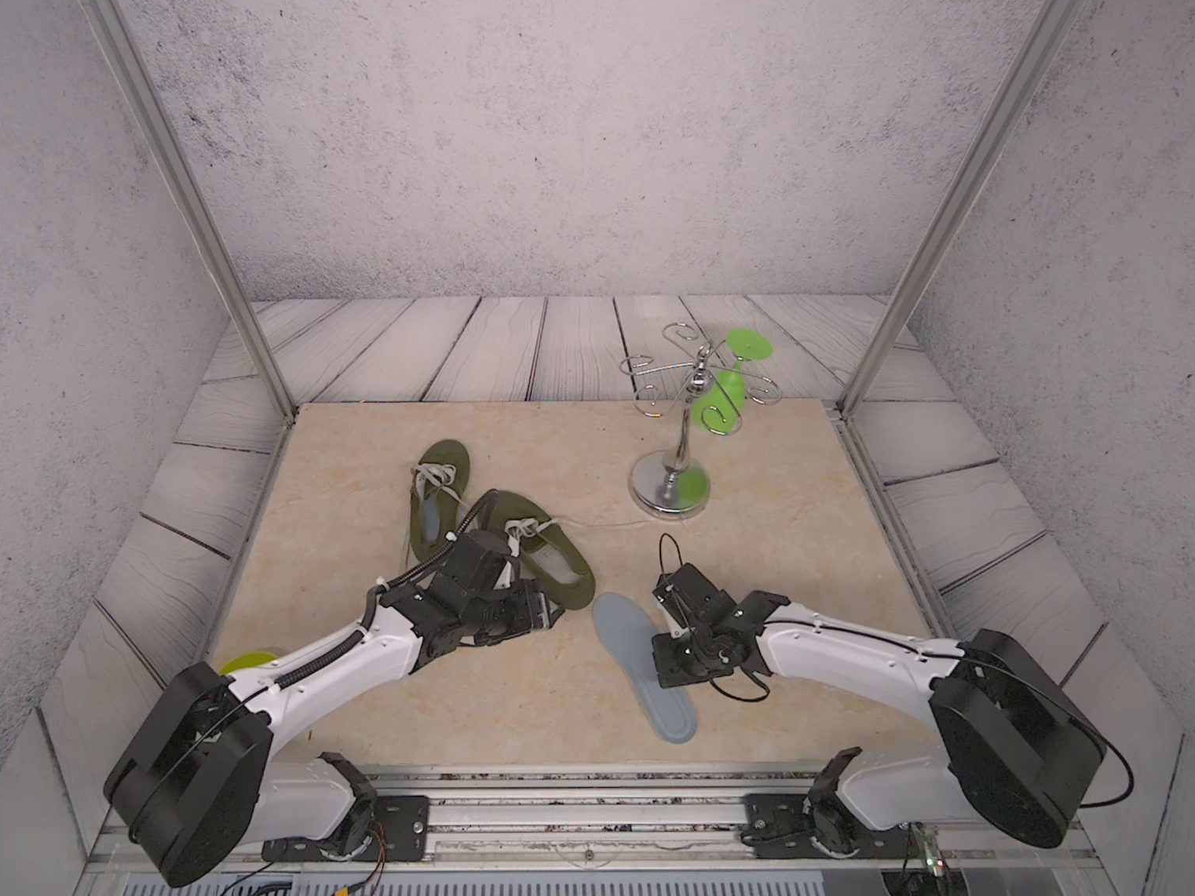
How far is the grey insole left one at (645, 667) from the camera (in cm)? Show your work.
Opposite edges: (607, 592), (683, 742)
Real size ≈ 23.9 cm
Size in the image = √((683 − 607)² + (742 − 592)²) = 168 px
Focal length ≈ 590 px
Distance = focal length × real size / size in the image = 590 × 23.9 / 168 = 83.9 cm
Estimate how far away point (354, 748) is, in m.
0.816
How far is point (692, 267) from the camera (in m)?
1.038
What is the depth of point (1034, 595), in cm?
82.2
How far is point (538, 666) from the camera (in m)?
0.889
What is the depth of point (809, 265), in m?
1.035
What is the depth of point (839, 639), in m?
0.549
